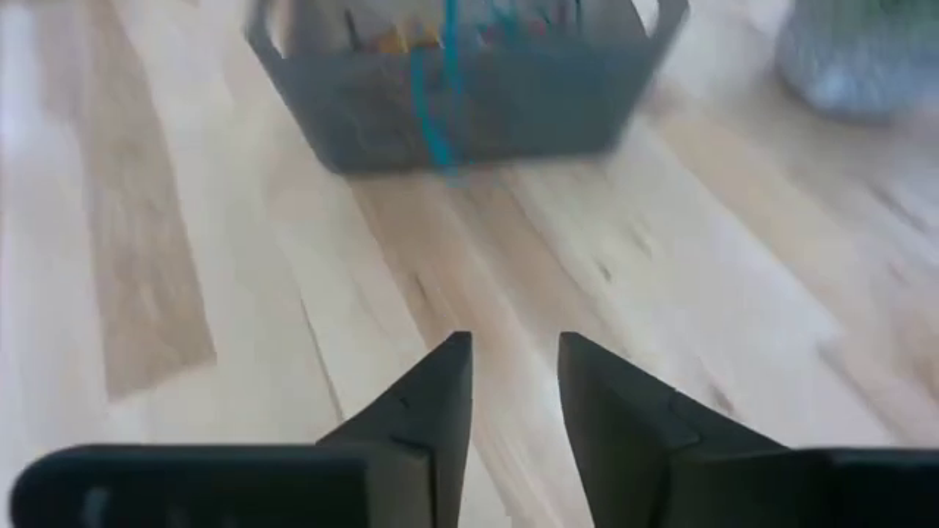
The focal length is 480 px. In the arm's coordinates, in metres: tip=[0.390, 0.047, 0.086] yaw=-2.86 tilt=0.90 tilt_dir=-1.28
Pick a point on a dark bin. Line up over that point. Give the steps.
Dark bin: at (533, 96)
Going straight down, the gripper lands at: (500, 441)
Error right in the image ≈ 0.017 m
Error up in the image ≈ 0.145 m
Image right, in the arm's axes = (cos(yaw), sin(yaw)) = (cos(-2.86), sin(-2.86)) = (-0.961, -0.278)
Image up, in the arm's axes = (-sin(yaw), cos(yaw)) = (0.278, -0.961)
Move = error right × image right + error up × image up = 0.017 × (-0.961, -0.278) + 0.145 × (0.278, -0.961) = (0.024, -0.144) m
Goal = tip + move = (0.390, 0.047) + (0.024, -0.144) = (0.414, -0.097) m
Length of the move = √(0.024² + (-0.144)²) = 0.146 m
Lined up before the move (within 0.02 m)? 0.146 ≥ 0.02, so no
